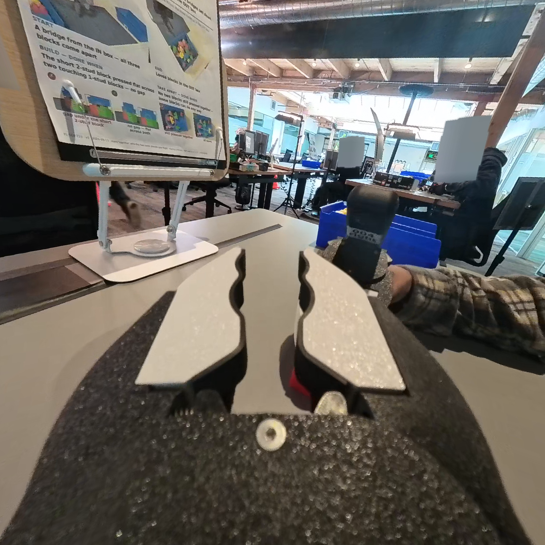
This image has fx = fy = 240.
Query: Give the depth of point (226, 149) relative to the camera. Answer in cm. Roughly is fine. Spell it out.
Result: Forty-nine centimetres
Query: point (159, 200) or point (282, 116) nearer to camera
Result: Point (282, 116)
Query: Estimate how far from the lens point (55, 31) is. Answer in cm. Roughly is fine. Spell it out.
Result: Twenty-six centimetres
Query: Checking: how far is point (362, 41) from point (226, 149) in cm? Roughly is fine. Spell it out.
Result: Four hundred sixty-seven centimetres
Query: How far back from the lens is point (298, 38) in cm? Roughly is fine. Spell it out.
Result: Three hundred ninety-six centimetres
Query: Please tell me the depth of point (362, 41) as seen from the camera. Answer in cm. Roughly is fine. Spell it out.
Result: Three hundred fifty-six centimetres
Query: Report the depth value at point (528, 259). Answer in cm. Roughly is fine. Spell it out.
Result: Three hundred eighty-one centimetres
